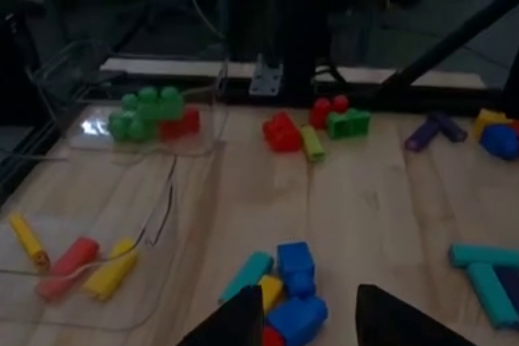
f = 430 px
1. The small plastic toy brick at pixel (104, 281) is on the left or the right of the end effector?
From what I can see, left.
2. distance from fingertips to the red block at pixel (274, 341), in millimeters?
About 272 millimeters.
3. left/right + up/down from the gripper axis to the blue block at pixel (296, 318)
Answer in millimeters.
Move the gripper 8 millimeters right and 148 millimeters down.
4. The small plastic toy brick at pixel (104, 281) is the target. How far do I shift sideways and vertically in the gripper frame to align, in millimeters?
It's 183 millimeters left and 138 millimeters down.
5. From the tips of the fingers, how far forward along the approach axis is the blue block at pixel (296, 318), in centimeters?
Approximately 24.2 centimeters.
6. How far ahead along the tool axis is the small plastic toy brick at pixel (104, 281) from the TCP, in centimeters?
29.5 centimeters in the pointing direction.
